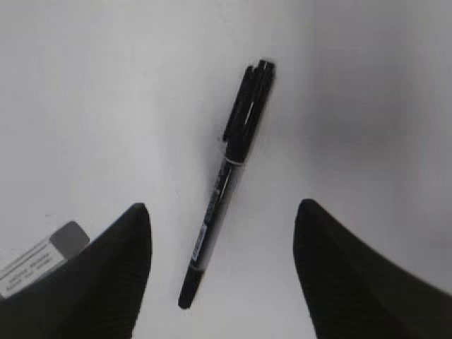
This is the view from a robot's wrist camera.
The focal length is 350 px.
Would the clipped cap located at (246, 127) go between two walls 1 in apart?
Yes.
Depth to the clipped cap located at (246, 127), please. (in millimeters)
164 mm.
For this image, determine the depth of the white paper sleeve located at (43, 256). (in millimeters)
181 mm.
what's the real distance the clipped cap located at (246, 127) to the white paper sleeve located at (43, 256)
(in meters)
0.124 m.
